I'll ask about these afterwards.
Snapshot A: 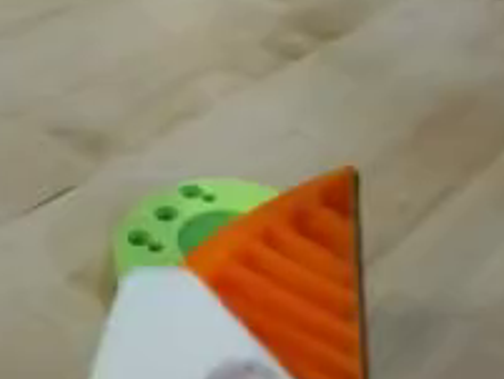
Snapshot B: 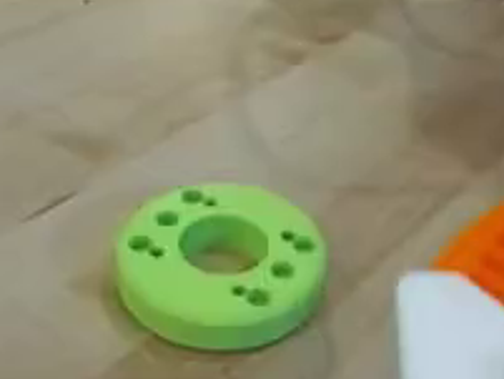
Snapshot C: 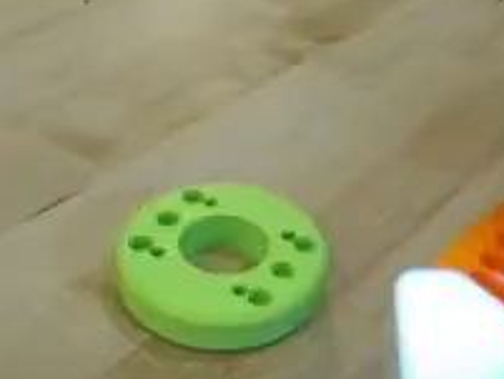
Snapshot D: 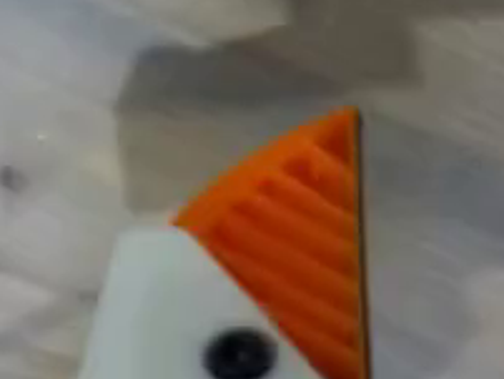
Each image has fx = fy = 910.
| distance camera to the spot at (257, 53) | 25.1 centimeters. |
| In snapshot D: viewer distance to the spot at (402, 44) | 25.3 centimeters. |
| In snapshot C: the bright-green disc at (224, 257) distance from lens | 40.8 centimeters. |
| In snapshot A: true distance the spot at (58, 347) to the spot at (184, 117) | 16.8 centimeters. |
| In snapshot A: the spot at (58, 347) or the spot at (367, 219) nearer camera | The spot at (58, 347). |
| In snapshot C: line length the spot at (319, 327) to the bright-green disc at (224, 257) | 5.5 centimeters. |
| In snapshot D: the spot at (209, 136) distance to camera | 25.8 centimeters. |
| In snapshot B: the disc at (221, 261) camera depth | 40.7 centimeters. |
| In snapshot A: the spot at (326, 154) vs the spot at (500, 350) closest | The spot at (500, 350). |
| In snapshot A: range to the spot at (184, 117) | 49.5 centimeters. |
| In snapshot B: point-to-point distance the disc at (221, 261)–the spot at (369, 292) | 6.7 centimeters. |
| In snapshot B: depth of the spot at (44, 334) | 37.4 centimeters. |
